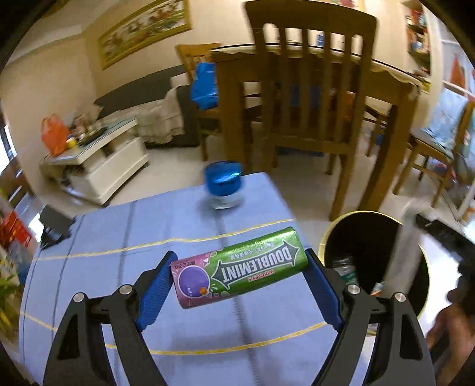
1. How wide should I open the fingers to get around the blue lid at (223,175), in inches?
2.1 in
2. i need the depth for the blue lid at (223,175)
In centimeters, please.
26.6 cm
